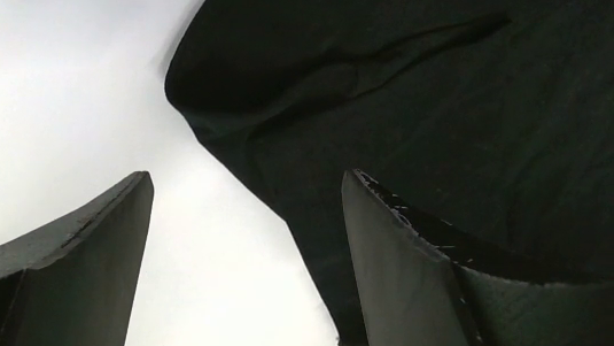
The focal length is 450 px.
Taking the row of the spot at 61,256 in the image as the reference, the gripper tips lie above it.
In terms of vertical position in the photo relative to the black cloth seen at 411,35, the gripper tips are further down.
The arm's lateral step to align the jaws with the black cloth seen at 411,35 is 3 in to the right.
